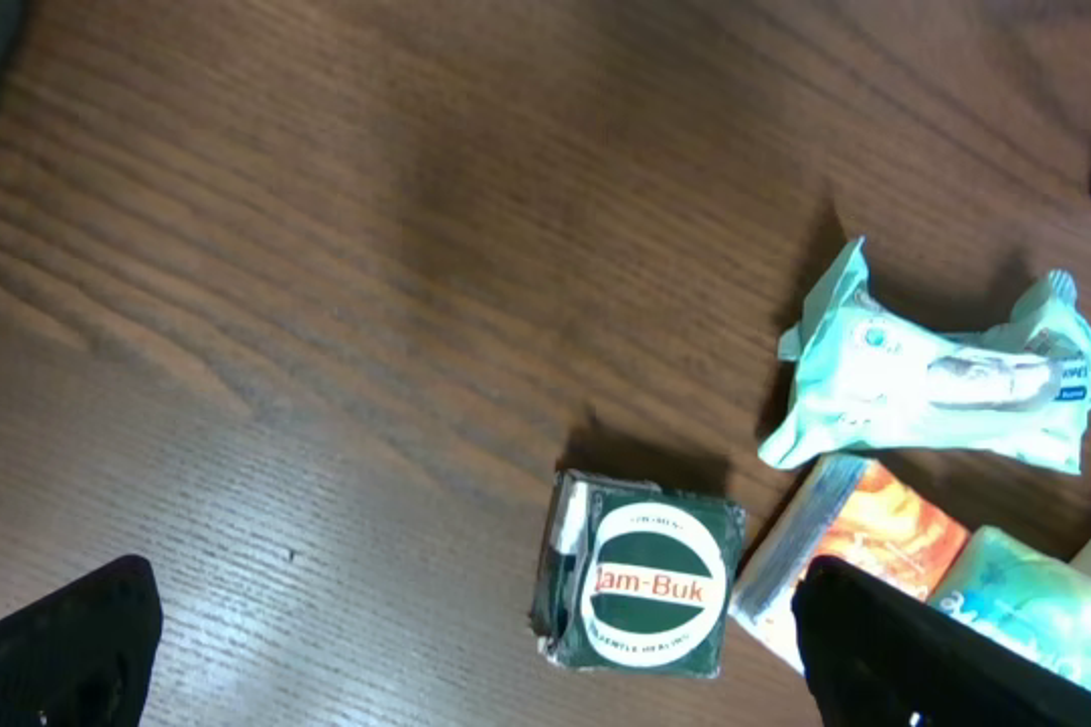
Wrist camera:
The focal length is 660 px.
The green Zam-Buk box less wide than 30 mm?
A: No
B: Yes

A: No

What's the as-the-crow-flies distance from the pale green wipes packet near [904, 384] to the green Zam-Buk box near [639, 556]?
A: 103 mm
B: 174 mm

A: 103 mm

